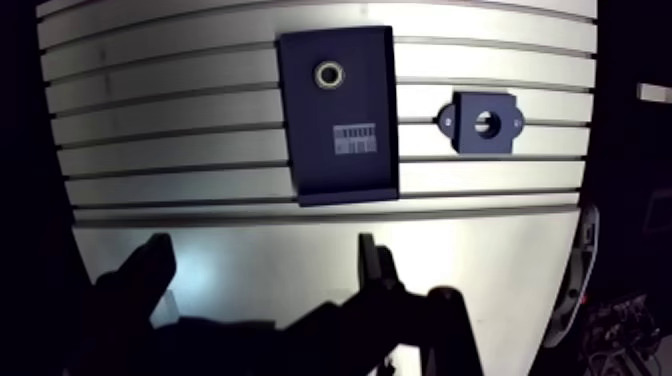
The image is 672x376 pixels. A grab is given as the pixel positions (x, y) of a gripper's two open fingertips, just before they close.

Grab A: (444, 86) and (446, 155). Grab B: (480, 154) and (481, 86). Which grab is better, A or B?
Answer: B

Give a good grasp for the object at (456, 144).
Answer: [[449, 92], [514, 91]]

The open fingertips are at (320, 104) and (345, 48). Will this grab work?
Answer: Yes

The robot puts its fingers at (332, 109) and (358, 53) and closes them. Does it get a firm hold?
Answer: No

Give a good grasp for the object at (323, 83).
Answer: [[306, 71], [353, 79]]

